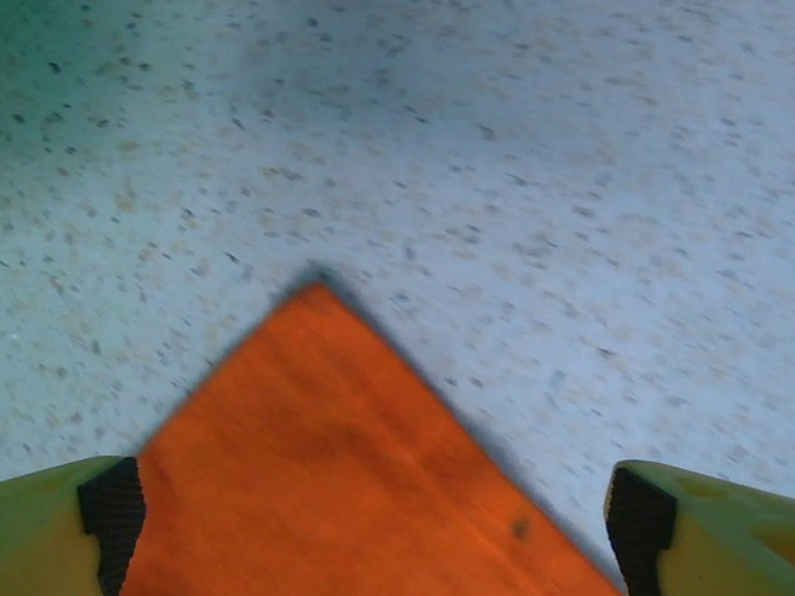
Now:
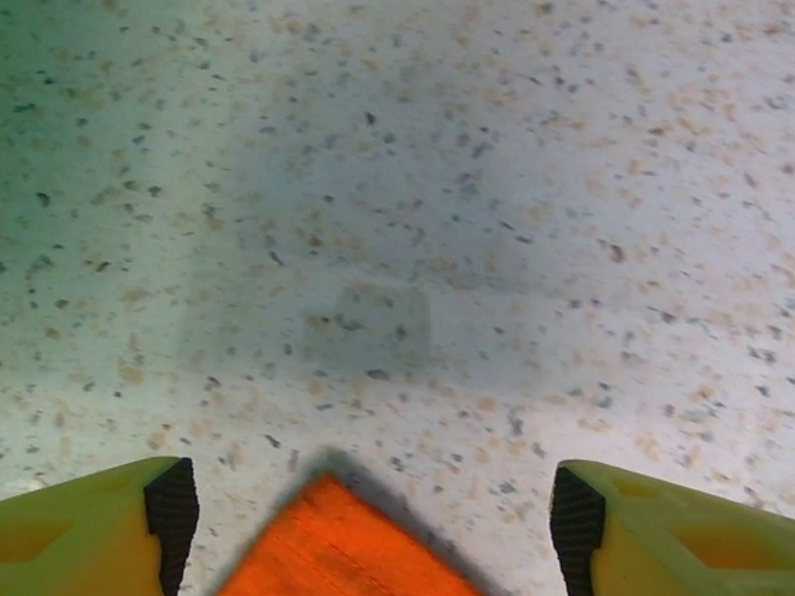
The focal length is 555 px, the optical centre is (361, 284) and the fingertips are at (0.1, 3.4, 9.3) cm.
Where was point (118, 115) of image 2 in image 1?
[114, 5]
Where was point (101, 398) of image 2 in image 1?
[101, 222]
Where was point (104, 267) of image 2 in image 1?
[104, 123]
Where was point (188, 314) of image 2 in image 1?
[169, 162]
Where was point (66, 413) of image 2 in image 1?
[74, 232]
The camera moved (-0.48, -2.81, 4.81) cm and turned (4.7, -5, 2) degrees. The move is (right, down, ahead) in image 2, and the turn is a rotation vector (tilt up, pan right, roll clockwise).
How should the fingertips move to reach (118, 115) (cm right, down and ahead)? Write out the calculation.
In image 1: (114, 5)
Lens distortion: small
With the camera's turn undone = (114, 5) rotated by (-4.7, 5, -2) degrees = (169, 75)
Disparity in x = 169 - 118 = 51 px
Pixels from centre = 169 - 361 = -192 px
Depth = (focal length · move right - pixels from centre · move ahead) / disparity = (555 · (-0.48) - (-192) · 4.81) / 51 = (-266.4 - (-923.52)) / 51 = 657.12 / 51 = 12.9 cm
Right of the camera = (x - centre x) · depth / focal length = (118 - 361) · 12.9 / 555 = -5.6 cm
Down from the camera = (y - centre y) · depth / focal length = (115 - 284) · 12.9 / 555 = -3.9 cm
From the fingertips = (right, down, depth) - fingertips = (-5.6, -3.9, 12.9) - (0.1, 3.4, 9.3) = (-5.7, -7.3, 3.6) cm
Is that point where the fingertips would close? no
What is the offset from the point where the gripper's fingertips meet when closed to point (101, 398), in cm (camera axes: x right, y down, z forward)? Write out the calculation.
In image 1: (101, 222)
Lens distortion: small
With the camera's turn undone = (101, 222) rotated by (-4.7, 5, -2) degrees = (158, 277)
Disparity in y = 277 - 398 = -121 px
Pixels from centre = 277 - 284 = -7 px
Depth = (focal length · move down - pixels from centre · move ahead) / disparity = (555 · (-2.81) - (-7) · 4.81) / (-121) = (-1559.55 - (-33.67)) / (-121) = -1525.88 / (-121) = 12.6 cm
Right of the camera = (x - centre x) · depth / focal length = (101 - 361) · 12.6 / 555 = -5.9 cm
Down from the camera = (y - centre y) · depth / focal length = (398 - 284) · 12.6 / 555 = 2.6 cm
From the fingertips = (right, down, depth) - fingertips = (-5.9, 2.6, 12.6) - (0.1, 3.4, 9.3) = (-6.0, -0.8, 3.3) cm
Is that point where the fingertips would close? no
